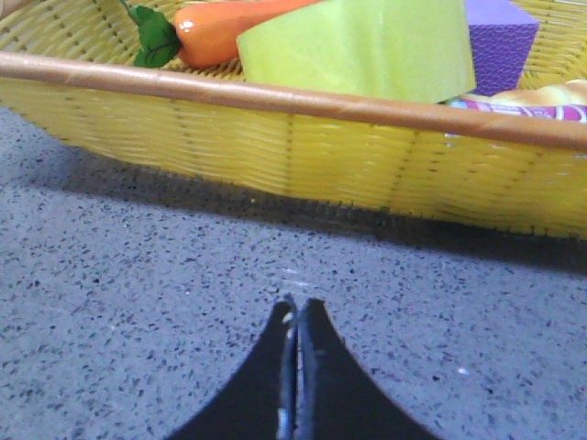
Which way do you tap the tape at (368, 46), left or right in this view, to open the gap between it and the purple block at (499, 42)?
A. right
B. left
B

Measured horizontally, which side edge of the photo is a shorter distance from the purple block at (499, 42): right or left?
A. right
B. left
A

